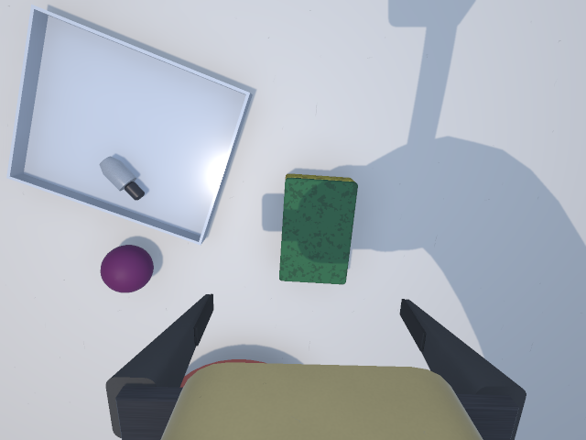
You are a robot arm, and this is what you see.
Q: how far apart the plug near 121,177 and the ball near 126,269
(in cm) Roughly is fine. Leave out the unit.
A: 7
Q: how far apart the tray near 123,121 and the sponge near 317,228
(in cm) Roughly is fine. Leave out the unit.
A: 17
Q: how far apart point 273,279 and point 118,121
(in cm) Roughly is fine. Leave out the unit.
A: 18
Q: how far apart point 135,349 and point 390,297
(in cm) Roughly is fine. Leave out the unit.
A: 25
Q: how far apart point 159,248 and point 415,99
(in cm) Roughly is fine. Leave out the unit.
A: 25
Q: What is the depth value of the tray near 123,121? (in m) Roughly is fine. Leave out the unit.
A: 0.26
